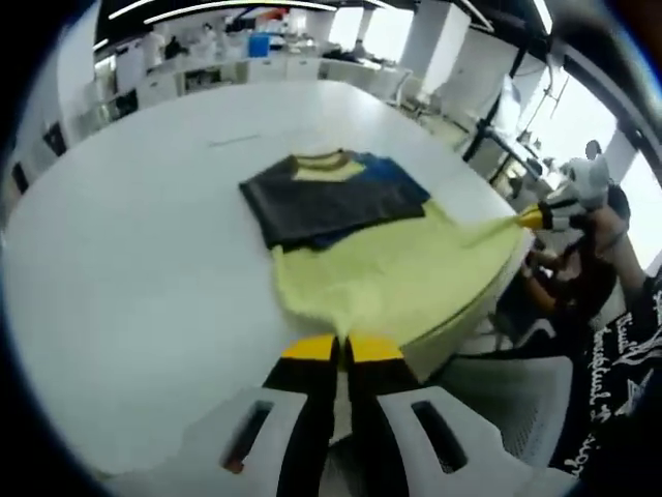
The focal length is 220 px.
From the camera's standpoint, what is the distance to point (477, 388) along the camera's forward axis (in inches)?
6.85

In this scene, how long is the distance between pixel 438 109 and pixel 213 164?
3.648m

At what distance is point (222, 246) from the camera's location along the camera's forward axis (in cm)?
26.8

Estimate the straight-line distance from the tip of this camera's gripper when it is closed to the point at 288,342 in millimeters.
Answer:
120

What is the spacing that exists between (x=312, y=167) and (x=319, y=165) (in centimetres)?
1.6

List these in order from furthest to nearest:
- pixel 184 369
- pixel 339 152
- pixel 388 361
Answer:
pixel 339 152
pixel 184 369
pixel 388 361

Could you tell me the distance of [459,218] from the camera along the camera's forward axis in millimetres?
415

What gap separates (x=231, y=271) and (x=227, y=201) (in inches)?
5.13

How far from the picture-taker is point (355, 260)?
29.7cm

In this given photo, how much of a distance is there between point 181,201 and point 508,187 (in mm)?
2555

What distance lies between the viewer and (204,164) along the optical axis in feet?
1.189

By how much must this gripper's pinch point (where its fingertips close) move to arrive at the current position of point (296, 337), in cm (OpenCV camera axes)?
(-4.4, 5.0, 9.9)

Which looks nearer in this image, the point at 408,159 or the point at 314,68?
the point at 408,159

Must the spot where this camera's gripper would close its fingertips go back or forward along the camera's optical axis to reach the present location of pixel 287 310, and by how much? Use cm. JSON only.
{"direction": "forward", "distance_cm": 11.5}

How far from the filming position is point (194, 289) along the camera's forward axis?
224mm

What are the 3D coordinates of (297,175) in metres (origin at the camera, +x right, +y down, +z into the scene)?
(-0.075, -0.124, 0.376)

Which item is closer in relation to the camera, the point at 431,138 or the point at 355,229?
the point at 355,229

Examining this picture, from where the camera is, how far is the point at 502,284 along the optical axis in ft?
1.084

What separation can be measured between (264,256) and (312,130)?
389 millimetres

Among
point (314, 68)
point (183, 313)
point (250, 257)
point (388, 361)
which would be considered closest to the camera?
point (388, 361)

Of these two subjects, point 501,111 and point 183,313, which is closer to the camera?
point 183,313

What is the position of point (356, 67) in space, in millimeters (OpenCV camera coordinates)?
(218, -2258, 2141)

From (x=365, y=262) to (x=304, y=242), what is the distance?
87 mm

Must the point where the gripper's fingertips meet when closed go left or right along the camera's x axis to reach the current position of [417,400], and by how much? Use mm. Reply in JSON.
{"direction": "right", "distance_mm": 28}

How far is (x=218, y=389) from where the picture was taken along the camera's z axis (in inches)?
6.54

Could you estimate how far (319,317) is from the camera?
23.8 centimetres

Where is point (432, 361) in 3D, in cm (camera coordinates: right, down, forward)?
(11.8, 14.7, 23.1)
